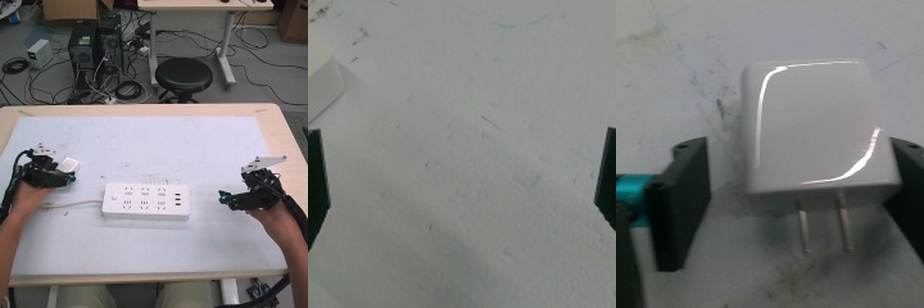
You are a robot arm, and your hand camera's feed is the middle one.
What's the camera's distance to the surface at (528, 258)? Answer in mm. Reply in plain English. Somewhere near 168 millimetres.
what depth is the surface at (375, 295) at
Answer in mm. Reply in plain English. That's 153 millimetres.
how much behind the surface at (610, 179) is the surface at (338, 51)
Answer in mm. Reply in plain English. About 106 millimetres further away.
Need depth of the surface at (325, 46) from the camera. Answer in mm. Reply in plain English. Close to 174 millimetres.
